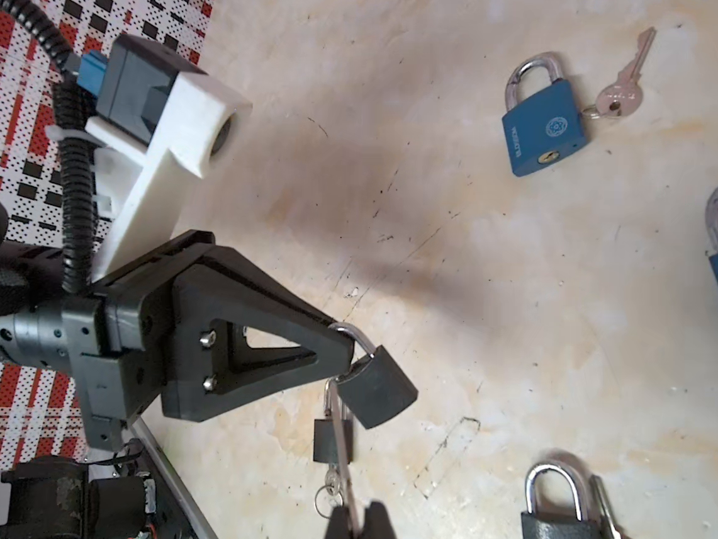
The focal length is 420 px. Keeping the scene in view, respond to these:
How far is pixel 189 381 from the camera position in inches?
7.24

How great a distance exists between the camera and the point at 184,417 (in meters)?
0.19

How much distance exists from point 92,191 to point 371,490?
226mm

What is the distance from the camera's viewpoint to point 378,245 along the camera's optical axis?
31.5 centimetres

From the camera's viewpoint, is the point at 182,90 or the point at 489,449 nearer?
the point at 182,90

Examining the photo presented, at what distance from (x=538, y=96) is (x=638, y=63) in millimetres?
45

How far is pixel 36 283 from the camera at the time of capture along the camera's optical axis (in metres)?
0.18

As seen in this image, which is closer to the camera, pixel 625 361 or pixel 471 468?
pixel 625 361

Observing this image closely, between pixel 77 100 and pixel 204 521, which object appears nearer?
pixel 77 100

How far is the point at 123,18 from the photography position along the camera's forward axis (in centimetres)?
67.2

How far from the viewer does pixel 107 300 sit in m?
0.15

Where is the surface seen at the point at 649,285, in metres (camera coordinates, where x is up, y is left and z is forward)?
(-0.007, -0.128, 0.190)

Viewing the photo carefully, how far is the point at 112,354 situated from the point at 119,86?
9.2cm

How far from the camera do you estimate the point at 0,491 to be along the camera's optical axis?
0.37 meters

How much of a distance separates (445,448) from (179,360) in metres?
0.15

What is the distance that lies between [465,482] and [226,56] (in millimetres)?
598

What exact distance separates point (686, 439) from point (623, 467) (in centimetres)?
2.7

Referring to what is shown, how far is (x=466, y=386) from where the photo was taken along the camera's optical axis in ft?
0.79

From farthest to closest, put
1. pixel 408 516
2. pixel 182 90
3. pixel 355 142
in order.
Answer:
1. pixel 355 142
2. pixel 408 516
3. pixel 182 90

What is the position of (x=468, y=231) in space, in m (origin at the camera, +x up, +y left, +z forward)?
(0.021, -0.067, 0.262)

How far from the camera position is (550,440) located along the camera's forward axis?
0.668ft

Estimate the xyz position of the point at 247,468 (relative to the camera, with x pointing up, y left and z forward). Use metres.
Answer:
(-0.169, 0.101, 0.372)

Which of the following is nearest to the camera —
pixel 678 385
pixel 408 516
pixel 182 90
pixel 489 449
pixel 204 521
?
pixel 182 90
